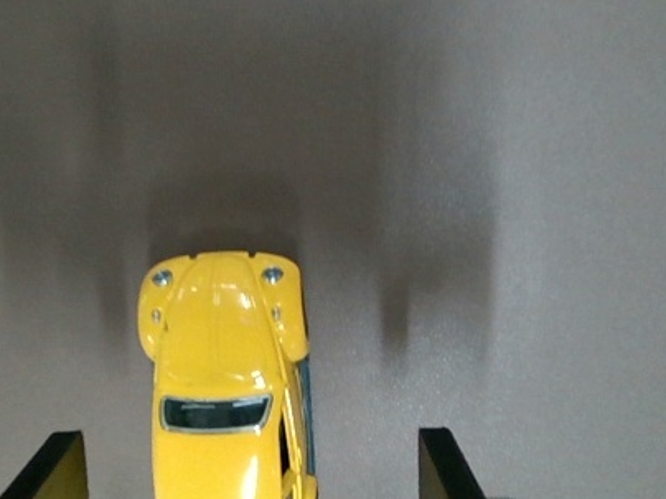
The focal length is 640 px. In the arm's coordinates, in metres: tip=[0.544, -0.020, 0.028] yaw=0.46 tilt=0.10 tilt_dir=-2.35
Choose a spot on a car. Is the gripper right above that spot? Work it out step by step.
Car: pixel (223, 340)
Going straight down, the gripper lands at: (253, 443)
Gap right in the image ≈ -0.005 m
Gap up in the image ≈ 0.031 m
Image right, in the arm's axes = (cos(yaw), sin(yaw)) = (cos(0.46), sin(0.46)) = (0.896, 0.444)
Image up, in the arm's axes = (-sin(yaw), cos(yaw)) = (-0.444, 0.896)
Move = gap right * image right + gap up * image up = -0.005 * (0.896, 0.444) + 0.031 * (-0.444, 0.896) = (-0.018, 0.026) m
Target = tip + move = (0.544, -0.020) + (-0.018, 0.026) = (0.526, 0.006) m
Distance to move = sqrt((-0.018)^2 + 0.026^2) = 0.032 m
Lined up (within 0.02 m)? 0.032 >= 0.02, so no
